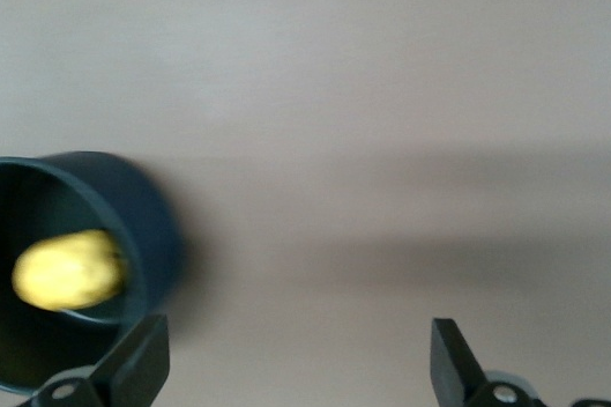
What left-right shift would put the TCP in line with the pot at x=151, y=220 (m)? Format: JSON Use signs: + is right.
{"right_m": -0.119}
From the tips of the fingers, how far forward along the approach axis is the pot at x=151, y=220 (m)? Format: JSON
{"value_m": 0.161}
